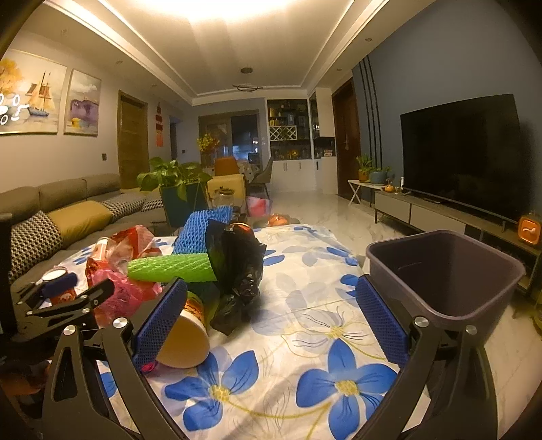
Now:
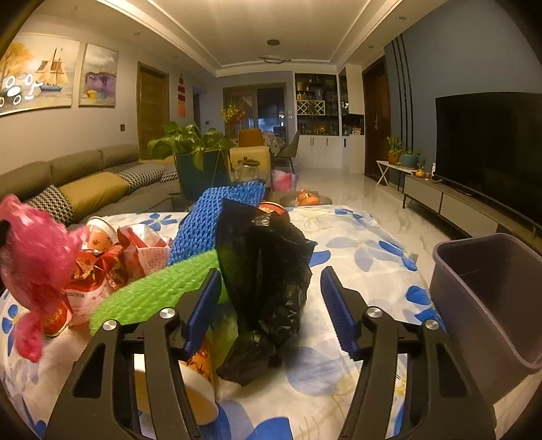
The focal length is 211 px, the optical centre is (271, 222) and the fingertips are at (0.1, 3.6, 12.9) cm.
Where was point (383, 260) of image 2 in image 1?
[326, 259]
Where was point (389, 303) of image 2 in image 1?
[324, 284]
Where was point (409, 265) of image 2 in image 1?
[350, 262]
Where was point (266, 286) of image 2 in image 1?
[234, 268]
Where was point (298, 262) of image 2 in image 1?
[254, 253]
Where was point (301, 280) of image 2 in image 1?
[256, 264]
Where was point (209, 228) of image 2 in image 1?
[197, 239]
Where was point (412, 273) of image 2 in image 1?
[350, 267]
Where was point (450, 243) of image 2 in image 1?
[383, 243]
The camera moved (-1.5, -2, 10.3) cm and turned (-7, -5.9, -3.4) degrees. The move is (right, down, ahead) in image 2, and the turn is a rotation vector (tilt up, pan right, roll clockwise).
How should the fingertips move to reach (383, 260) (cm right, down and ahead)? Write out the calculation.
Same point in image 1: (326, 259)
Lens distortion: too large to triangulate
Depth by eye ≈ 23.8 cm
Right of the camera ≈ 14.4 cm
Down from the camera ≈ 4.9 cm
From the fingertips = (right, down, depth) - fingertips = (14.4, 4.9, 23.8) - (0.1, 3.6, 12.9) = (14.3, 1.3, 10.9) cm
Would the fingertips close on that exact spot? no
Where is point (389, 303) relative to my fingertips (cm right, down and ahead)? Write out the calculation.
Same point in image 1: (324, 284)
Lens distortion: too large to triangulate
Depth by eye ≈ 16.7 cm
Right of the camera ≈ 11.3 cm
Down from the camera ≈ 7.8 cm
From the fingertips = (right, down, depth) - fingertips = (11.3, 7.8, 16.7) - (0.1, 3.6, 12.9) = (11.2, 4.2, 3.8) cm
Would the fingertips close on that exact spot? no
